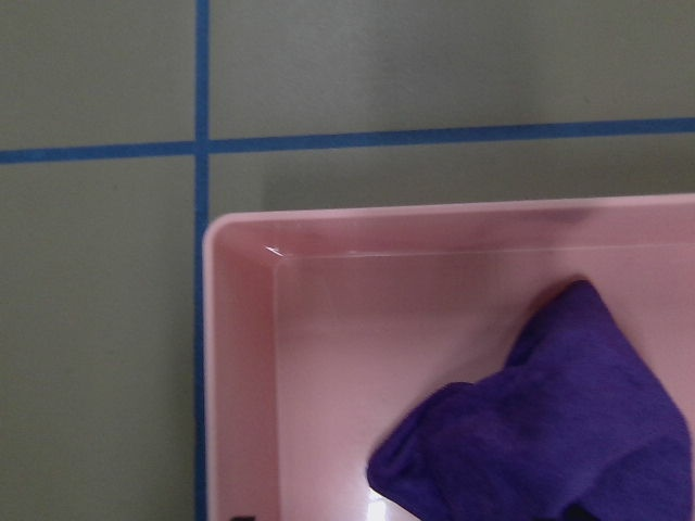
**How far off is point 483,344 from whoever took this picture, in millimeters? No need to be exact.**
318mm

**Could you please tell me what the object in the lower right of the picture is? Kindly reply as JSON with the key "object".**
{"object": "purple cloth"}

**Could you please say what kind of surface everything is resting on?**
A greyish surface with blue lines

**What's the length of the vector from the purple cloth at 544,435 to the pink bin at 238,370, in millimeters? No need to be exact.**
170mm

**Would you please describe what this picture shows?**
A crumpled purple cloth lies inside a pink bin on a greyish surface marked with blue lines.

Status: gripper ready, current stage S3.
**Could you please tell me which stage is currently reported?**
The current stage is S3.

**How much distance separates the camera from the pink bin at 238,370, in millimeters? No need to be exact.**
259mm

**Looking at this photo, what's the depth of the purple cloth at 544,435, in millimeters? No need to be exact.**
276mm

